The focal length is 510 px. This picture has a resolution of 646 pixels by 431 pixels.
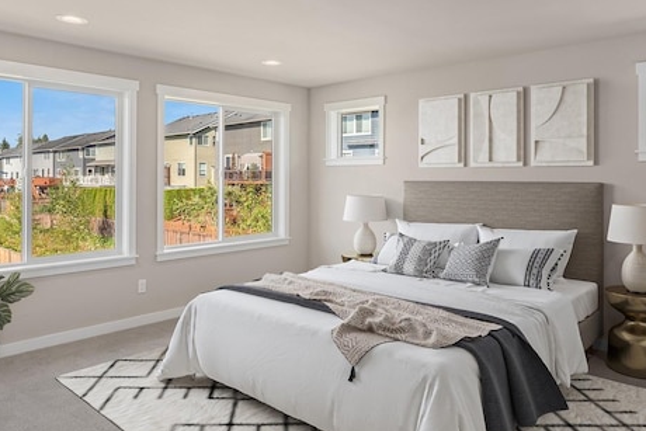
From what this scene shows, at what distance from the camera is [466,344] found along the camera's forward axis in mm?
2425

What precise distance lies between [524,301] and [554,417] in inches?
26.5

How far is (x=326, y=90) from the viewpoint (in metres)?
5.85

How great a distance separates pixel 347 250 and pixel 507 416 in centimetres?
352

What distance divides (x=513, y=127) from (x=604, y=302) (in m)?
1.59

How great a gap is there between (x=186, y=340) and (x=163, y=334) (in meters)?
1.13

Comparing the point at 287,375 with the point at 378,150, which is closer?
the point at 287,375

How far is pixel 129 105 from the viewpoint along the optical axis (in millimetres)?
4549

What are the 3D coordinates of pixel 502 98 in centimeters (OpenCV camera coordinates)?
(158, -103, 437)

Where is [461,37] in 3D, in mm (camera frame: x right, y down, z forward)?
(1069, -1377, 3810)

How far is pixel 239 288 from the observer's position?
11.5ft

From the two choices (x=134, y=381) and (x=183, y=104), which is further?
(x=183, y=104)

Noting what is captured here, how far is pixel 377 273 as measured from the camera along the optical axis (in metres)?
4.11

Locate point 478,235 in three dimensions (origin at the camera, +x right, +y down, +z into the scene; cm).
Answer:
(131, 16, 427)

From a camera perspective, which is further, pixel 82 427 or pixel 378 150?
pixel 378 150

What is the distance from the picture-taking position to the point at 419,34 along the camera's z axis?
3.75 meters

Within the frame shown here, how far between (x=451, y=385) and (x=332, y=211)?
384 centimetres

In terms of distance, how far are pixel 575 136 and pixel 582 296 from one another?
131 centimetres

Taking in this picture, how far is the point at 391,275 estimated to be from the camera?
13.1 feet

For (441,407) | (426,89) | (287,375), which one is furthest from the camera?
(426,89)

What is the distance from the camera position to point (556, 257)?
3663 mm

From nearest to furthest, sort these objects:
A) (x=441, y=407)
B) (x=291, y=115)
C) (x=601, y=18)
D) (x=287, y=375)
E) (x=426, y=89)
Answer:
(x=441, y=407)
(x=287, y=375)
(x=601, y=18)
(x=426, y=89)
(x=291, y=115)

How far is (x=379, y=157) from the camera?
536 cm
